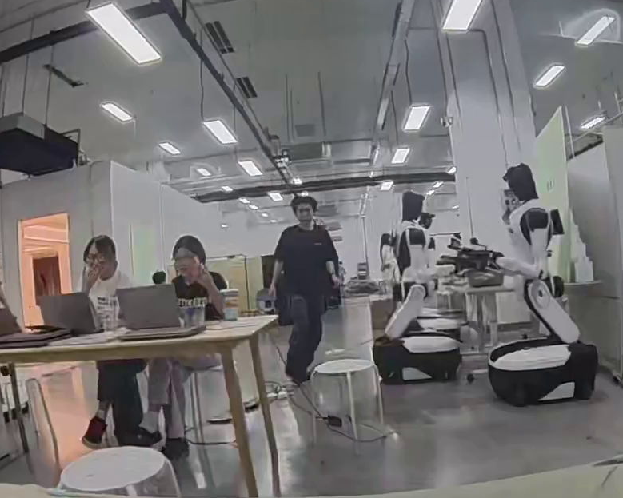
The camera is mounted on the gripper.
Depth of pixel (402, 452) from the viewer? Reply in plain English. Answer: 2.16 metres from the camera.
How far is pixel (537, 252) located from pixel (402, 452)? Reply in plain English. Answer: Estimated: 1.44 metres.
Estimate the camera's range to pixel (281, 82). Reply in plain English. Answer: Around 8.62 metres.
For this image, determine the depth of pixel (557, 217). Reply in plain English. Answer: 2.60 metres or so.
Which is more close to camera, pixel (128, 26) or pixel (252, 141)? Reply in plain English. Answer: Closer: pixel (128, 26)
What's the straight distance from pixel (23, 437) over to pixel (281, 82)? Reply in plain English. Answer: That's roughly 7.80 metres.
